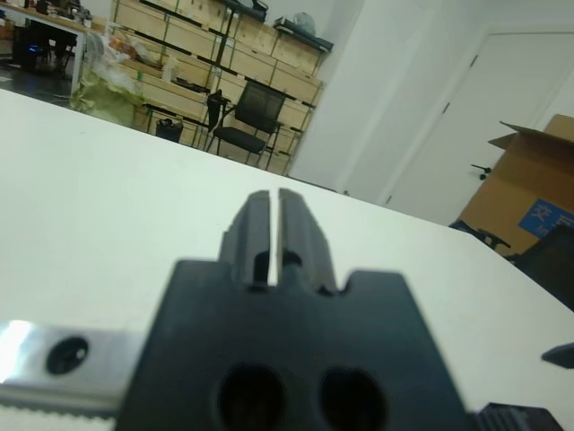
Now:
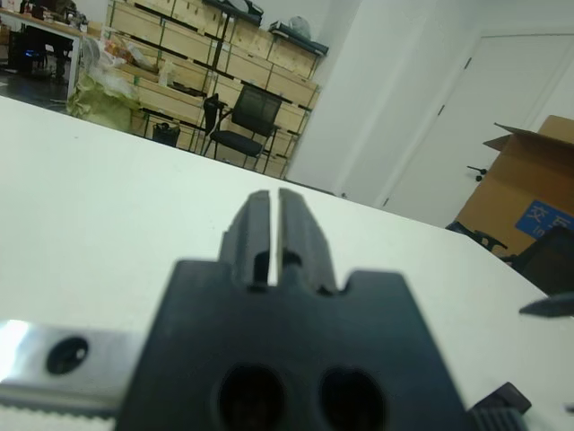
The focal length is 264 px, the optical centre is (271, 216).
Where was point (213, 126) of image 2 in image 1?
[216, 122]
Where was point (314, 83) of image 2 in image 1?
[318, 79]
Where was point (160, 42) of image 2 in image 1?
[164, 38]
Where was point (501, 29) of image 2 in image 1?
[508, 26]
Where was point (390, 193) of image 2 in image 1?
[393, 191]
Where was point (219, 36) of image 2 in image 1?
[223, 32]
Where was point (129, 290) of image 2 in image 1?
[131, 284]
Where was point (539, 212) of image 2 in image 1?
[543, 211]
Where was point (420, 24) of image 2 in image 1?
[425, 21]
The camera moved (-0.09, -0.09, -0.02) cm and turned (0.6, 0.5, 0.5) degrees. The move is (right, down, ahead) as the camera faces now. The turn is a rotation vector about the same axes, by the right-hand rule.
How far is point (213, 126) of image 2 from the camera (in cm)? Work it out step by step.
In image 1: (216, 122)
Lens distortion: small
Corrected for the turn = (216, 122) rotated by (-0.6, -0.5, -0.5) degrees = (213, 125)
Shift in y = 125 - 126 = -1 px, too small to triangulate
Depth by eye ≈ 233.4 cm
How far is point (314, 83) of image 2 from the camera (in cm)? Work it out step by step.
In image 1: (318, 79)
Lens distortion: small
Corrected for the turn = (318, 79) rotated by (-0.6, -0.5, -0.5) degrees = (314, 82)
Shift in y = 82 - 83 = -1 px, too small to triangulate
Depth by eye ≈ 276.8 cm
